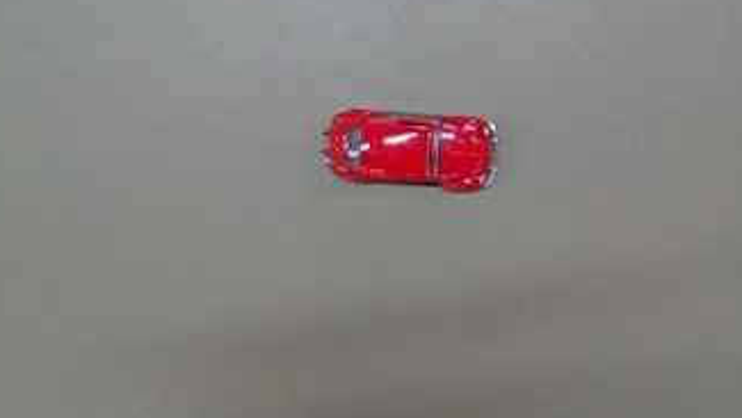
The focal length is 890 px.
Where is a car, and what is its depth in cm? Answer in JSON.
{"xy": [373, 149], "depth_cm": 54.3}
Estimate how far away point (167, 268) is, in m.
0.584
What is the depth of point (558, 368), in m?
0.587
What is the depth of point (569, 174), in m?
0.579
